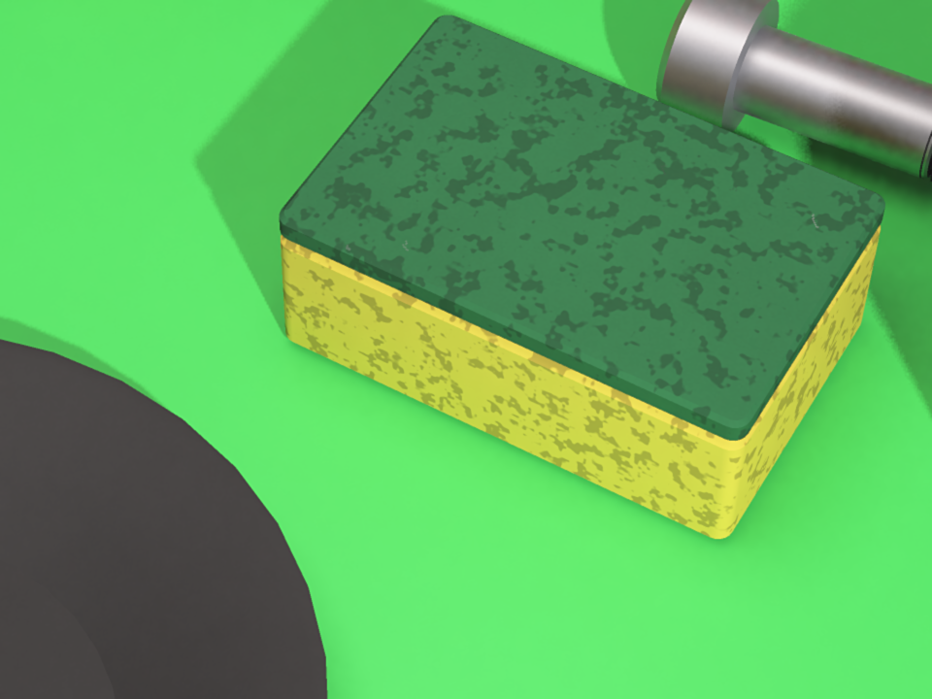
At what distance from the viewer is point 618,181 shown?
54.8cm

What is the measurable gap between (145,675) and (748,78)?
183 millimetres

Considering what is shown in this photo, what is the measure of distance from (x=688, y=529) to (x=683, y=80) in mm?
103

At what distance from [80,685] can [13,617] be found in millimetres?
20

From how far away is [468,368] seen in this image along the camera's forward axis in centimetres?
54.3

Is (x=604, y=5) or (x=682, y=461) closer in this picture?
(x=682, y=461)

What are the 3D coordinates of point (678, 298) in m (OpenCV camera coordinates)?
(0.040, -0.010, 0.530)

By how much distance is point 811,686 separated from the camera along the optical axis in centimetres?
52.3

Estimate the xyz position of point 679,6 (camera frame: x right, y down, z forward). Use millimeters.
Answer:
(48, -78, 632)

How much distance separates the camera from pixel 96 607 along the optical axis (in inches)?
20.65

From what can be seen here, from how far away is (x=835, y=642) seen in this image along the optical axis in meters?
0.53

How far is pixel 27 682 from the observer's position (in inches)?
20.33

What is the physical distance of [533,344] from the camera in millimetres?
526

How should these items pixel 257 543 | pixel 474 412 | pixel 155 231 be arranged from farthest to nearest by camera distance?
pixel 155 231
pixel 474 412
pixel 257 543

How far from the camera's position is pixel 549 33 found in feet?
2.06

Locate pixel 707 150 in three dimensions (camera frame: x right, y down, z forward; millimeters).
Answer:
(48, -39, 553)

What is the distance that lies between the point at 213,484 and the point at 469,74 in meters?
0.10

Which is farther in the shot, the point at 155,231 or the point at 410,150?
the point at 155,231

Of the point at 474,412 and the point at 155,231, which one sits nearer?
the point at 474,412

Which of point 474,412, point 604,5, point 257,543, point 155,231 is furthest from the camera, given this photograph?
point 604,5

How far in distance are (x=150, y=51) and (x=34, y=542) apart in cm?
13.6

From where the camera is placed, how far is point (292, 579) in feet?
1.68

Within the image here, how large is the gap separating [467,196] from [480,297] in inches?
1.00
